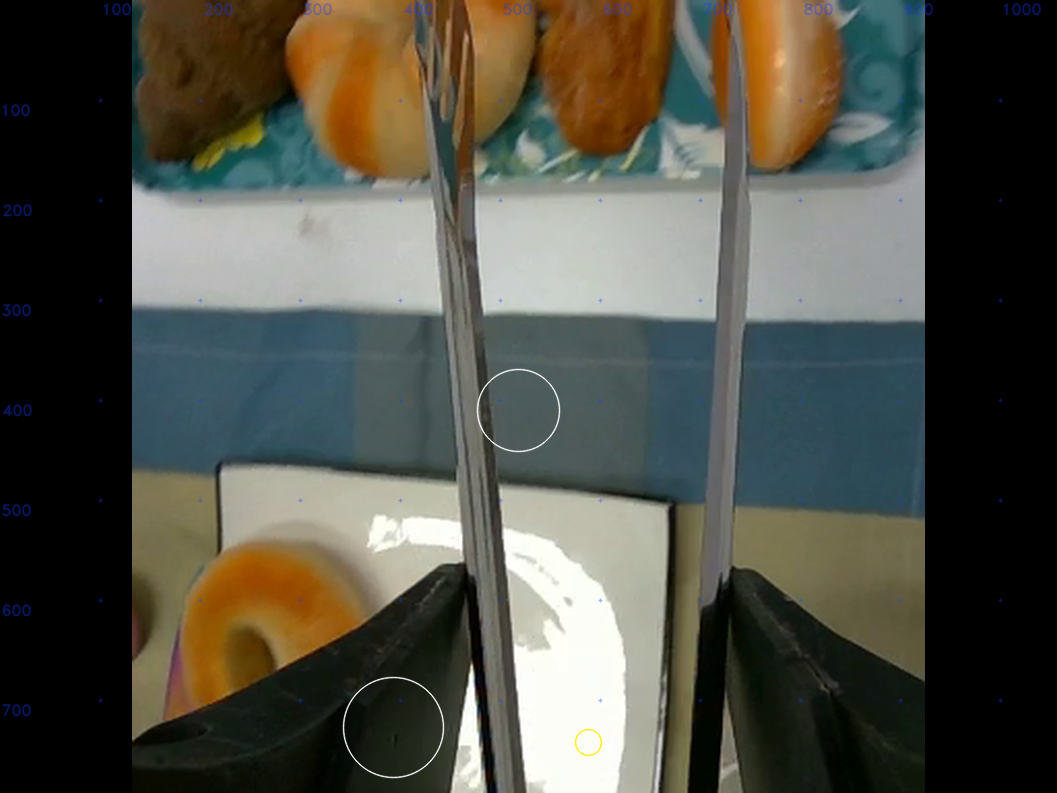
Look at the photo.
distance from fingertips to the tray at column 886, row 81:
29.3 centimeters.
